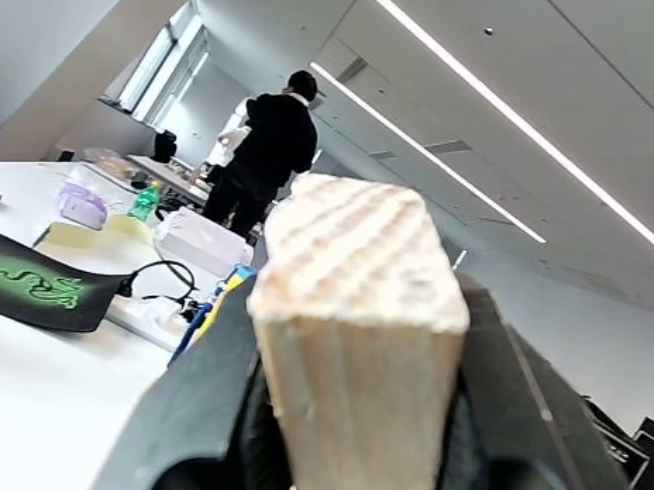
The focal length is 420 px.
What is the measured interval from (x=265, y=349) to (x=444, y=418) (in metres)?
0.029

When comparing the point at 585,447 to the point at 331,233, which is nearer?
the point at 585,447

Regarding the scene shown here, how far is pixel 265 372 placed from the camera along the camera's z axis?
6.4cm

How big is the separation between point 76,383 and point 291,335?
57.1 cm

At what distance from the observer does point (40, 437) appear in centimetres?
42.2

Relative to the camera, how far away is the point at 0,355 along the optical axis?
0.500 m

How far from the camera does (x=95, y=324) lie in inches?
24.87

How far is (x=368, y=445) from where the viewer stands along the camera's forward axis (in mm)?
67

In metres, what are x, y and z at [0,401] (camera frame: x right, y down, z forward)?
(-0.316, 0.153, 0.436)

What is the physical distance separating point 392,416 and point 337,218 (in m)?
0.034

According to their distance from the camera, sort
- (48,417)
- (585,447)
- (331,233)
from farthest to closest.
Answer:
(48,417)
(331,233)
(585,447)

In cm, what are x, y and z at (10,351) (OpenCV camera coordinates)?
(-36.3, 12.2, 51.8)

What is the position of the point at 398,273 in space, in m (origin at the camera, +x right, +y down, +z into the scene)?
(0.011, 0.005, 0.066)

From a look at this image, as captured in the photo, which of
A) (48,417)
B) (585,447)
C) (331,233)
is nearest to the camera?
(585,447)

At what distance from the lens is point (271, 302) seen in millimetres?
59

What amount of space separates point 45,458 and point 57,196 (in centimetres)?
89.9

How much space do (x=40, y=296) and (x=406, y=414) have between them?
751 mm

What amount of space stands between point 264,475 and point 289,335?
0.022 metres

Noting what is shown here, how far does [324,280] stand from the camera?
63mm

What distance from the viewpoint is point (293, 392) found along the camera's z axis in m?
0.063

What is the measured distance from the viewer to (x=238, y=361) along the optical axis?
65mm

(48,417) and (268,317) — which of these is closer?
(268,317)
